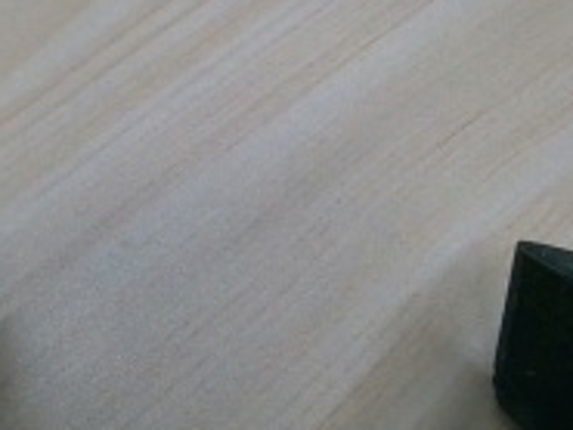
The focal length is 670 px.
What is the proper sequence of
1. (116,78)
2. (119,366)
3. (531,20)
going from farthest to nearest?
(531,20) → (116,78) → (119,366)

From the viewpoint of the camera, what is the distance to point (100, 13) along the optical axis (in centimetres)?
14.0

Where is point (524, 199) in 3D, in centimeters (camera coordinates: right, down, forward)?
(4.3, -0.3, 13.3)

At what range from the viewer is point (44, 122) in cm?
12.6

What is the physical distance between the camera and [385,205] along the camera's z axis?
128mm

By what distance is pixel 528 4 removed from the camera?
15.7cm

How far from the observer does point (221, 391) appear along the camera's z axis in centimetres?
10.7

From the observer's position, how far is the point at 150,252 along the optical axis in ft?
0.382

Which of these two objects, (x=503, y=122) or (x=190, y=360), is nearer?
(x=190, y=360)

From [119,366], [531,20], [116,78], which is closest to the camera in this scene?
[119,366]

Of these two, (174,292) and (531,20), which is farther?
(531,20)

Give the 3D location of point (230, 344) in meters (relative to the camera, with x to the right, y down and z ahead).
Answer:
(-0.010, 0.022, 0.111)

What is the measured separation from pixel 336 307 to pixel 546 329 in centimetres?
4.1

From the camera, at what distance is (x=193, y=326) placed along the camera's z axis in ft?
0.366

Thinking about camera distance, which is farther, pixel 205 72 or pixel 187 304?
pixel 205 72

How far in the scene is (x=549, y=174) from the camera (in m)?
0.136

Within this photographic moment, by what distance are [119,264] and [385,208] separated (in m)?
0.050

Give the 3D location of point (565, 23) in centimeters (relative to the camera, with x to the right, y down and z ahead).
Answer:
(5.8, -4.1, 15.6)

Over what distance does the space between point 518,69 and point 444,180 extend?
33 millimetres

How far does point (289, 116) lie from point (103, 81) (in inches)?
1.48

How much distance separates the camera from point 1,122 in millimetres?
124

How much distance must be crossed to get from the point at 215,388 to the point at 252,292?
0.018 metres
